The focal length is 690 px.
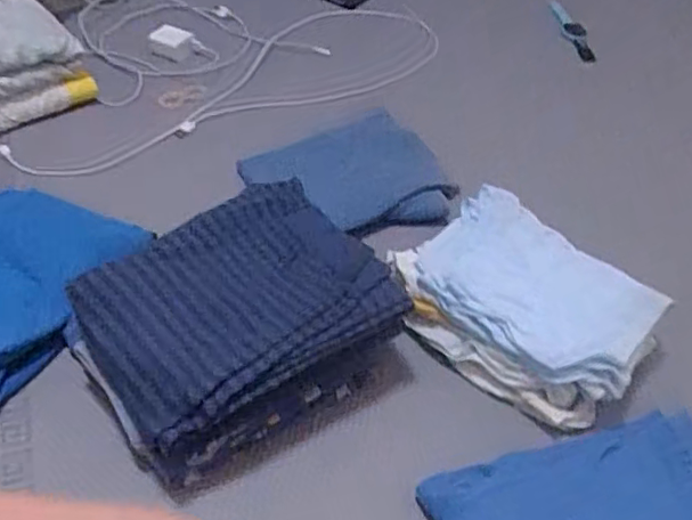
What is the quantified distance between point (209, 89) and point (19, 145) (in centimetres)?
26.9

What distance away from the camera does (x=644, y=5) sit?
1185 millimetres

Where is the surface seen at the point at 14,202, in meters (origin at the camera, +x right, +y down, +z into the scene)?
(-0.368, -0.064, 0.752)

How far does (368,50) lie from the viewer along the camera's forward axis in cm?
112.4

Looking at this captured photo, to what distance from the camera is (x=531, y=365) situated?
65.1 cm

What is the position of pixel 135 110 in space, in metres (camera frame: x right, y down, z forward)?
(-0.301, -0.214, 0.967)

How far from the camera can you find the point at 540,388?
64.4cm

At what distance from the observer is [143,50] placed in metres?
1.054

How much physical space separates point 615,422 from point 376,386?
228 mm

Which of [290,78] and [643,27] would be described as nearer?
[290,78]

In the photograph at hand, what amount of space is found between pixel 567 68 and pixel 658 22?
164 millimetres

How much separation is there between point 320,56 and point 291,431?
664mm

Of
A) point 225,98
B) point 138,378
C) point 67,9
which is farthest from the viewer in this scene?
point 67,9

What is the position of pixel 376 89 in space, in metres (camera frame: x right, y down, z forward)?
(0.049, -0.275, 1.098)

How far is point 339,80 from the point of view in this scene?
1.070m

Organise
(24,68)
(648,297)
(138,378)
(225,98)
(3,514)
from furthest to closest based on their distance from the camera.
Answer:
(225,98)
(24,68)
(648,297)
(138,378)
(3,514)

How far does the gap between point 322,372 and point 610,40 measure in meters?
0.900

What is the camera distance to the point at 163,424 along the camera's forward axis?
0.532 meters

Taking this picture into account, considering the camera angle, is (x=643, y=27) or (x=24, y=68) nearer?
(x=24, y=68)

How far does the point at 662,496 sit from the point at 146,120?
29.87 inches

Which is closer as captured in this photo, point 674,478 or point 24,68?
point 674,478

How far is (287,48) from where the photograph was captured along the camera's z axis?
1123 millimetres

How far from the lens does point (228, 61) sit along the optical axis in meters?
1.025
